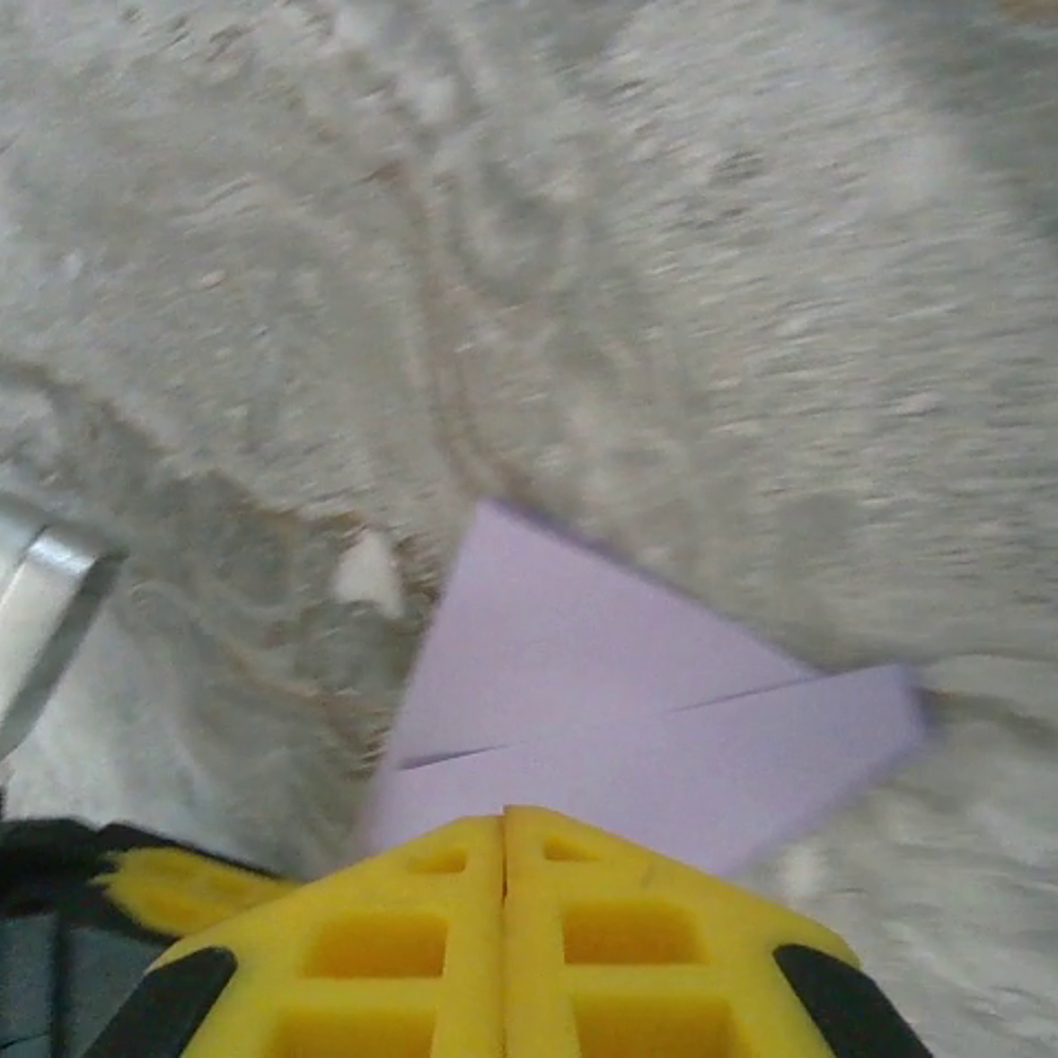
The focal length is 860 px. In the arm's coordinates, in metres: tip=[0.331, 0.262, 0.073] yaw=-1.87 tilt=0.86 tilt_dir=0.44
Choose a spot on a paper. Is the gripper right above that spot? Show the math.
Paper: pixel (605, 684)
Where the gripper would land: (725, 789)
Gap right in the image ≈ -0.021 m
Gap up in the image ≈ 0.017 m
Image right, in the arm's axes = (cos(yaw), sin(yaw)) = (cos(-1.87), sin(-1.87)) = (-0.295, -0.956)
Image up, in the arm's axes = (-sin(yaw), cos(yaw)) = (0.956, -0.295)
Move = gap right × image right + gap up × image up = -0.021 × (-0.295, -0.956) + 0.017 × (0.956, -0.295) = (0.022, 0.015) m
Target = tip + move = (0.331, 0.262) + (0.022, 0.015) = (0.353, 0.277) m
Distance to move = √(0.022² + 0.015²) = 0.027 m
Lined up (within 0.02 m)? 0.027 ≥ 0.02, so no
